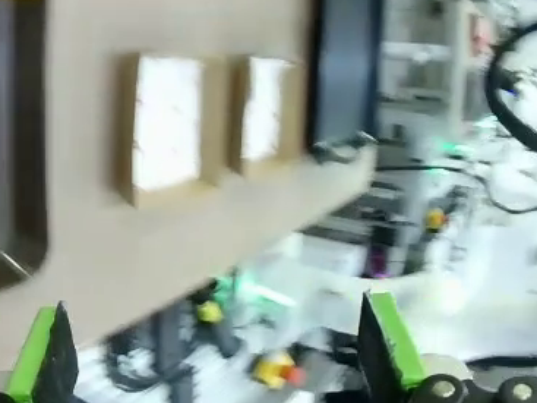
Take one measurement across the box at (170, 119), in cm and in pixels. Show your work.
True size: about 15.1 cm
Edge pixels: (169, 203), (172, 57)
Size in pixels = sqrt((172 - 169)^2 + (203 - 57)^2) = 146 px
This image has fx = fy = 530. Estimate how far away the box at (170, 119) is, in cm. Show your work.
Distance from the camera = focal length * true size / size in pixels = 530 * 15.1 / 146 = 54.8 cm
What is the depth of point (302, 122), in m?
0.780
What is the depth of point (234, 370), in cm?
101.6
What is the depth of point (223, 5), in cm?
58.0
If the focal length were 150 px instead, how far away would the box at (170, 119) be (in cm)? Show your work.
Distance from the camera = focal length * true size / size in pixels = 150 * 15.1 / 146 = 15.5 cm
